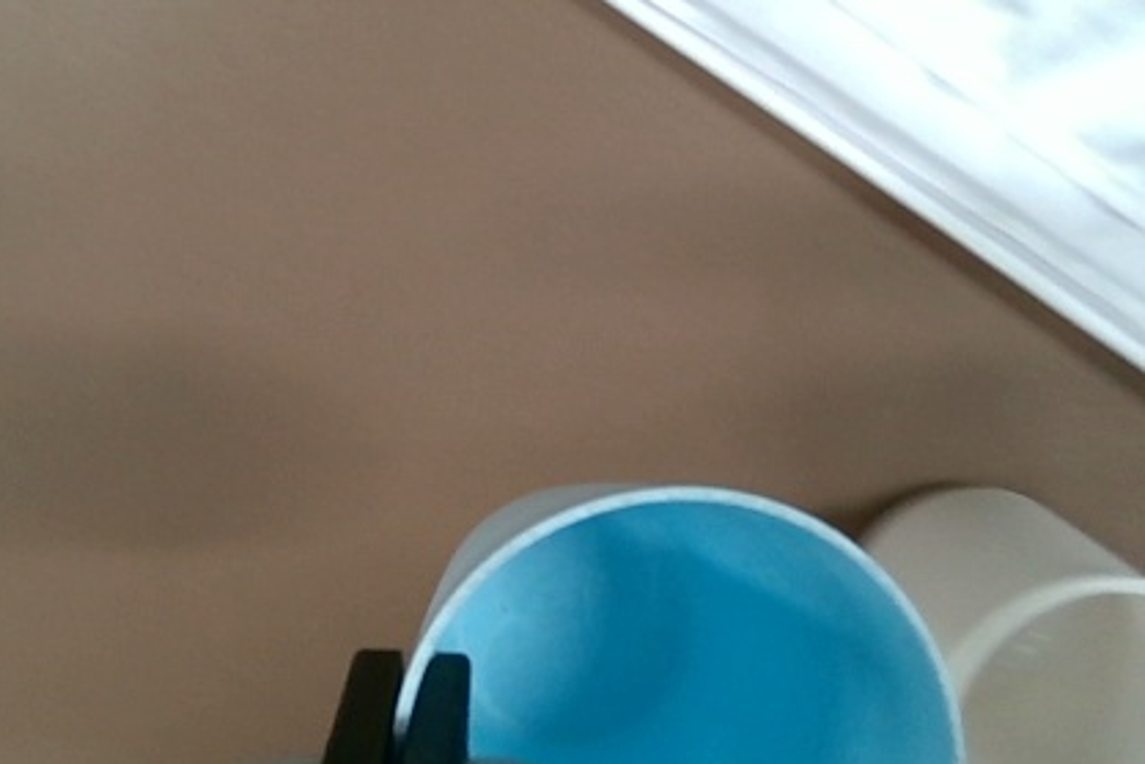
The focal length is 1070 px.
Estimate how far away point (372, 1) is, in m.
0.34
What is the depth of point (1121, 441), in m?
0.38
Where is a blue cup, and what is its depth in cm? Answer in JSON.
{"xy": [696, 647], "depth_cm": 20.6}
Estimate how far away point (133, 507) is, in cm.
37.7
